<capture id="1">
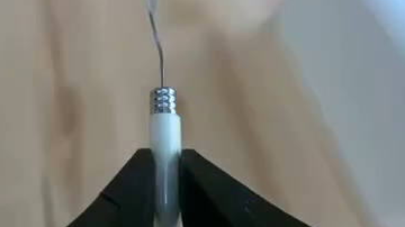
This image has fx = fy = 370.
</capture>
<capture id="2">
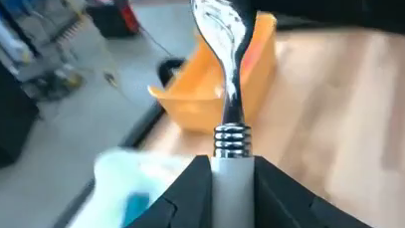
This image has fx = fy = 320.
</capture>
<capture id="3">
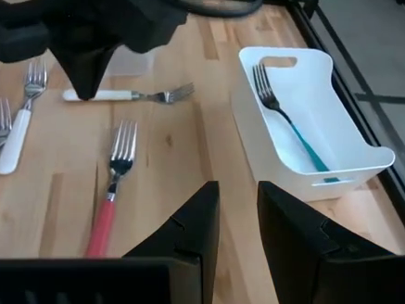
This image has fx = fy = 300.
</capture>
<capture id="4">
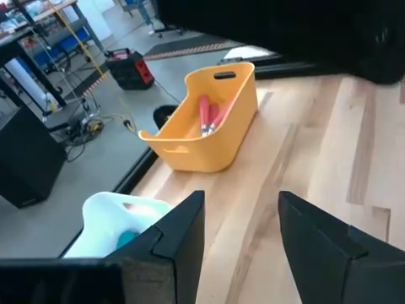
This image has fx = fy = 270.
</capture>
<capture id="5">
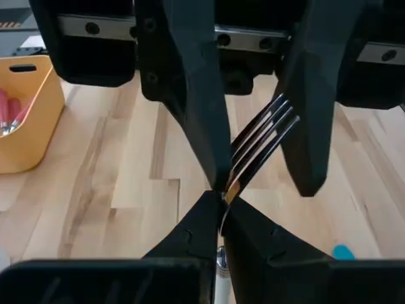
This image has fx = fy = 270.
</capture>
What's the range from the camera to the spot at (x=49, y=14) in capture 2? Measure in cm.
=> 376.9
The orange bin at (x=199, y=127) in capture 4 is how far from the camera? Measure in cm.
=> 50.9
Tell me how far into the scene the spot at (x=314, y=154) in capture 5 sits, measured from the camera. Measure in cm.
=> 8.4
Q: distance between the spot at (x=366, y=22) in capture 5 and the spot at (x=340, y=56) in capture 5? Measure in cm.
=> 2.3
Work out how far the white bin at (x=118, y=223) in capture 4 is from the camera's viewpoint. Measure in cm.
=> 36.1
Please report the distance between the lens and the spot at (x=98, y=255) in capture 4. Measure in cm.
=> 34.8
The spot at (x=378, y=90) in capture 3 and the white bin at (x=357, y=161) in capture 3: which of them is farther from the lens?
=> spot at (x=378, y=90) in capture 3
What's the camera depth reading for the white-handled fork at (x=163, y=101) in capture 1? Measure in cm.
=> 10.6
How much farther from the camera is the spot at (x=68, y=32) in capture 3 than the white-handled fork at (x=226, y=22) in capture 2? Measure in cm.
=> 13.2
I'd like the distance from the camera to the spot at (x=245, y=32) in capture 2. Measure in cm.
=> 10.1
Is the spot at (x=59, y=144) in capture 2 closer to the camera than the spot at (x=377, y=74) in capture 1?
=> no
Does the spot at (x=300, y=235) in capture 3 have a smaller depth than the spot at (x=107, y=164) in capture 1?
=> yes
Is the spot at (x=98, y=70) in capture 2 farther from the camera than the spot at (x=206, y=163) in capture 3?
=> yes
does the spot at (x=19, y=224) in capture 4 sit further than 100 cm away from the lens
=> yes
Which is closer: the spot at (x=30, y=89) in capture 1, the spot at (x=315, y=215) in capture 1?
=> spot at (x=30, y=89) in capture 1
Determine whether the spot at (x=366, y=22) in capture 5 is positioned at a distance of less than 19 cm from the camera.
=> yes
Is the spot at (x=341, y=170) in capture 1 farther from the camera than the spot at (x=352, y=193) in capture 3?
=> no
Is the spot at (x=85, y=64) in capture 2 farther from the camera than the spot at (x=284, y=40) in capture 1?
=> yes
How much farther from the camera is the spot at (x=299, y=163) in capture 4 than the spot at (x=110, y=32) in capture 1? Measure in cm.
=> 13.0
